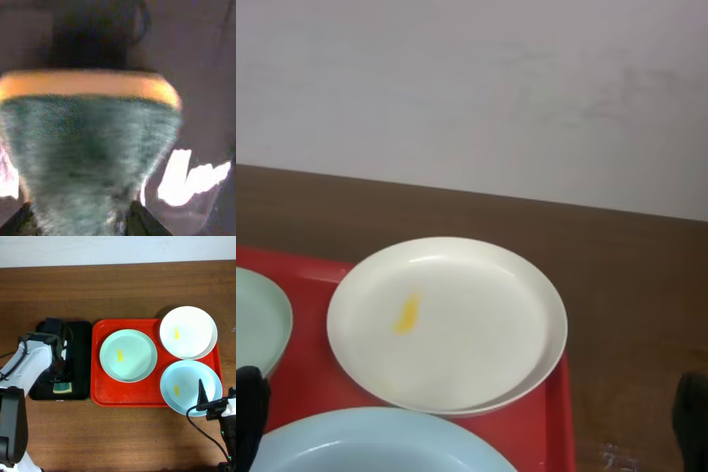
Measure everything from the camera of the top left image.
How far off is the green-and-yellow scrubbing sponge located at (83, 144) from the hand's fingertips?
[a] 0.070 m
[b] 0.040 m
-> b
